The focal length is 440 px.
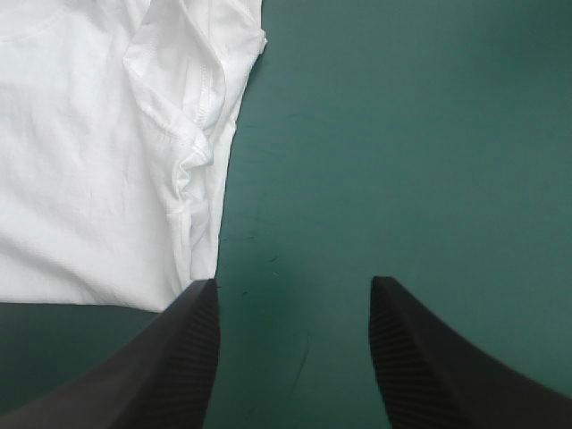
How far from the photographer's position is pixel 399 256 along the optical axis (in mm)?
334

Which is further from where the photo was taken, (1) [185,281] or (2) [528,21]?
(2) [528,21]

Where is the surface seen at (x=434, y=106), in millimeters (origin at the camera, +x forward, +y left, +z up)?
(356, -120, 70)

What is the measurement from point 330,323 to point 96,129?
0.224 metres

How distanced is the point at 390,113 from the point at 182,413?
304 millimetres

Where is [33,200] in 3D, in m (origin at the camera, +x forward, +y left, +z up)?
(0.318, 0.179, -0.005)

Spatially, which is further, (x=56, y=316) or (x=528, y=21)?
(x=528, y=21)

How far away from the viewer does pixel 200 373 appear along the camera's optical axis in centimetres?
10.2

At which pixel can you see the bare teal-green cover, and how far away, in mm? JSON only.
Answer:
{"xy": [402, 134], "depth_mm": 350}

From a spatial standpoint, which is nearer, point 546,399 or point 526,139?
point 546,399

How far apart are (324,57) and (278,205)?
12.5cm

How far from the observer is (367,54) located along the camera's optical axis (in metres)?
0.358

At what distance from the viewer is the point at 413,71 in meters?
0.359

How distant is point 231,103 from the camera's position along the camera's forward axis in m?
0.333

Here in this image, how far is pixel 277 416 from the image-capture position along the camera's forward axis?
0.310 meters

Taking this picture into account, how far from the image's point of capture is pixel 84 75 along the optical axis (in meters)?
0.334

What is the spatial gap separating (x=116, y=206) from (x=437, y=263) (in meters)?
0.241

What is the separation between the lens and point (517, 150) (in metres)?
0.355
